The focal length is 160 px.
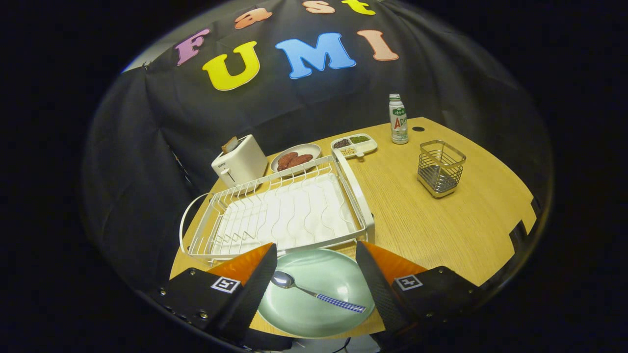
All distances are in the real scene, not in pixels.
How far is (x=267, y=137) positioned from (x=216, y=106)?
0.352 m

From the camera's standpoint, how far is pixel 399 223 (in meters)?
0.255

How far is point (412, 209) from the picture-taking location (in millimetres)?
266

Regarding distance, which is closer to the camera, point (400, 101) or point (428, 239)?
point (428, 239)

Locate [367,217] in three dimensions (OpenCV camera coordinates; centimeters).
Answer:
(5.9, 4.8, 18.3)

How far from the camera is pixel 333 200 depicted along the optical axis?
35.9 cm

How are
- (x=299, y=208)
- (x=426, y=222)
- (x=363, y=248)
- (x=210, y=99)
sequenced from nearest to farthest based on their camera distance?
(x=363, y=248)
(x=426, y=222)
(x=299, y=208)
(x=210, y=99)

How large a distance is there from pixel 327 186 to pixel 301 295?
291 mm

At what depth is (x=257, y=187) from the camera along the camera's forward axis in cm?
50.7

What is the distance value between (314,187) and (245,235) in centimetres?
22.6

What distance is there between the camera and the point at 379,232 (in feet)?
0.837

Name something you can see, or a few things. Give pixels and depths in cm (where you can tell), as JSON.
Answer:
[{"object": "white wire dish rack", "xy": [284, 211]}, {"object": "small bottle", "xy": [399, 120], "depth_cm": 41.9}, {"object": "divided snack tray", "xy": [354, 143], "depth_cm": 53.2}, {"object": "pale green plate", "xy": [318, 275], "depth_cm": 22.1}, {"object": "white toaster", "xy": [239, 161], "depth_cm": 44.3}, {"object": "wooden table", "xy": [441, 226], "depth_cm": 20.6}]

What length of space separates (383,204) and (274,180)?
34.9 cm

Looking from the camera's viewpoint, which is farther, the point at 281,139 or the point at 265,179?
the point at 281,139

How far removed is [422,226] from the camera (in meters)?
0.227

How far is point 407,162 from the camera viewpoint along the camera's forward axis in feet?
1.269

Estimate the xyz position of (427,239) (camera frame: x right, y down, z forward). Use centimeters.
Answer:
(17.7, 10.6, 20.2)

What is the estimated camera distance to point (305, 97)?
0.673 meters
